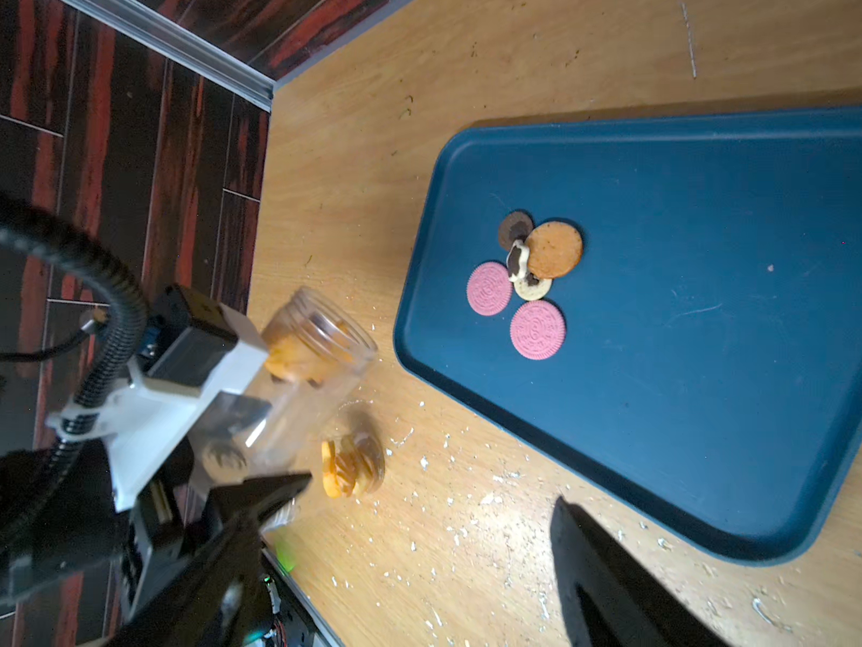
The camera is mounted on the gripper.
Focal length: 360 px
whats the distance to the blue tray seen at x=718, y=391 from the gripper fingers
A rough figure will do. approximately 212 millimetres
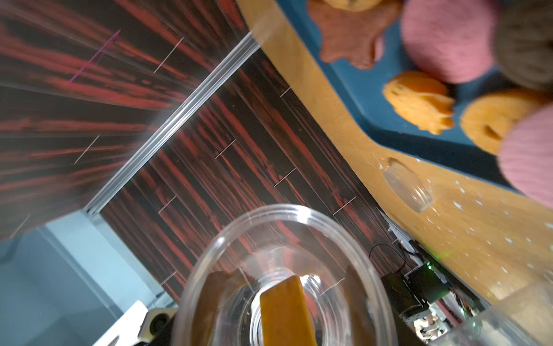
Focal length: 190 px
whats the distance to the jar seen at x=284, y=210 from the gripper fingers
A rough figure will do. approximately 41 millimetres
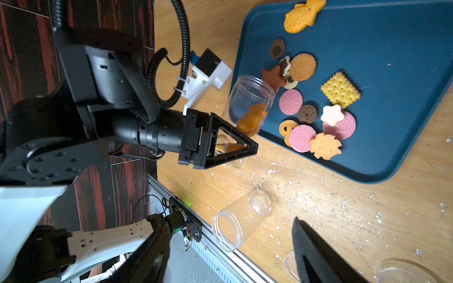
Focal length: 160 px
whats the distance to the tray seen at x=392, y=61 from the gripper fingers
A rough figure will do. approximately 272 millimetres
